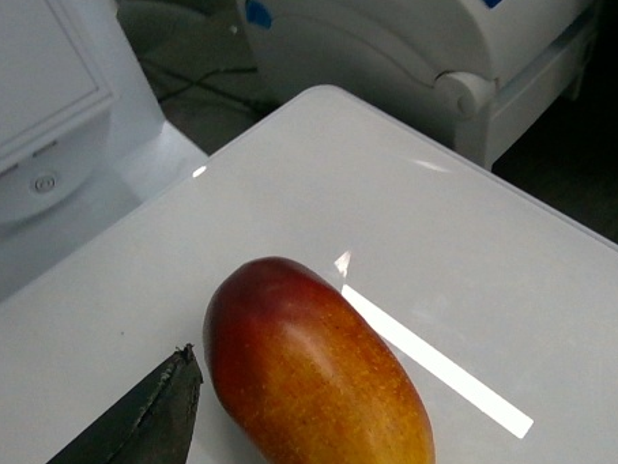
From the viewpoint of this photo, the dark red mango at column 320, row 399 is 179 mm away.
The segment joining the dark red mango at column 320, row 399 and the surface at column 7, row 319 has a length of 191 mm.
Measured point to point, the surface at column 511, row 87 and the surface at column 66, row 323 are 289 mm apart.
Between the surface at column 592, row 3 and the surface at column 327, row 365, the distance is 339 mm.
